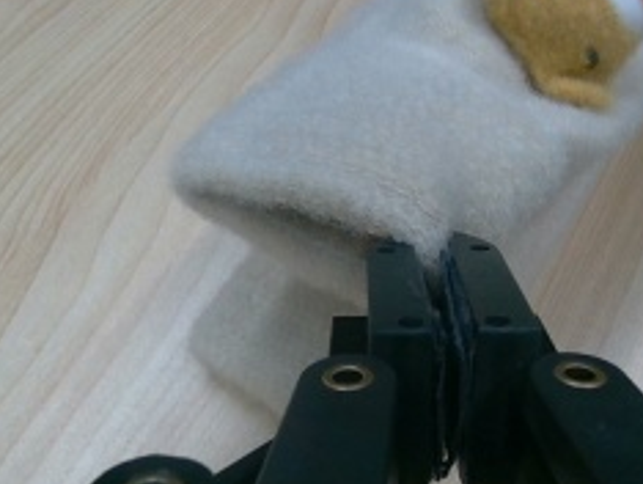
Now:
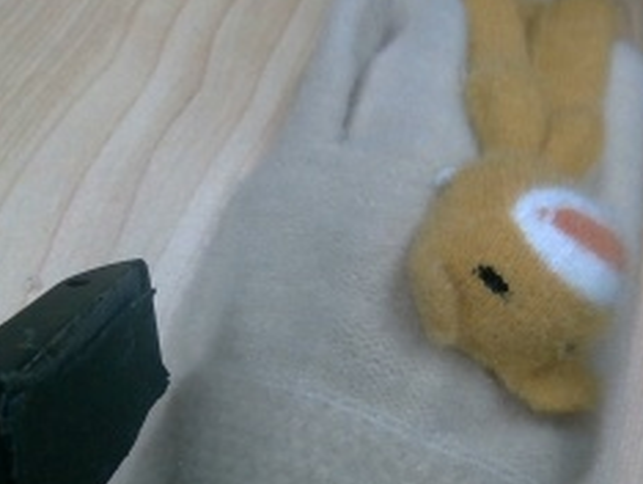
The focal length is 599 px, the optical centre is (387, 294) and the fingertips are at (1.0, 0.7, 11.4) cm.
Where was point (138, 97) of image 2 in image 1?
[272, 51]
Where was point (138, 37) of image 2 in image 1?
[277, 10]
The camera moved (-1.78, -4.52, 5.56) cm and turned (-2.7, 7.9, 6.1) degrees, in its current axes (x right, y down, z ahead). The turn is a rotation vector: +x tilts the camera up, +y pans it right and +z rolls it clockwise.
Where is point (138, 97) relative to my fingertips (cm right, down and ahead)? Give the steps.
In image 1: (272, 51)
Lens distortion: small
With the camera's turn undone = (272, 51) rotated by (2.7, -7.9, -6.1) degrees = (151, 26)
Shift in y = 26 - 97 = -71 px
Pixels from centre = 26 - 294 = -268 px
Depth = (focal length * move down - pixels from centre * move ahead) / shift = (599 * (-4.52) - (-268) * 5.56) / (-71) = (-2707.48 - (-1490.08)) / (-71) = -1217.4 / (-71) = 17.1 cm
Right of the camera = (x - centre x) * depth / focal length = (138 - 387) * 17.1 / 599 = -7.1 cm
Down from the camera = (y - centre y) * depth / focal length = (97 - 294) * 17.1 / 599 = -5.6 cm
From the fingertips = (right, down, depth) - fingertips = (-7.1, -5.6, 17.1) - (1.0, 0.7, 11.4) = (-8.1, -6.3, 5.7) cm
Between the fingers? no
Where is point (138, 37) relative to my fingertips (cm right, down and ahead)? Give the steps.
In image 1: (277, 10)
Lens distortion: small
With the camera's turn undone = (277, 10) rotated by (2.7, -7.9, -6.1) degrees = (152, -19)
Shift in y = -19 - 37 = -56 px
Pixels from centre = -19 - 294 = -313 px
Depth = (focal length * move down - pixels from centre * move ahead) / shift = (599 * (-4.52) - (-313) * 5.56) / (-56) = (-2707.48 - (-1740.28)) / (-56) = -967.2 / (-56) = 17.3 cm
Right of the camera = (x - centre x) * depth / focal length = (138 - 387) * 17.3 / 599 = -7.2 cm
Down from the camera = (y - centre y) * depth / focal length = (37 - 294) * 17.3 / 599 = -7.4 cm
From the fingertips = (right, down, depth) - fingertips = (-7.2, -7.4, 17.3) - (1.0, 0.7, 11.4) = (-8.2, -8.1, 5.9) cm
Between the fingers? no
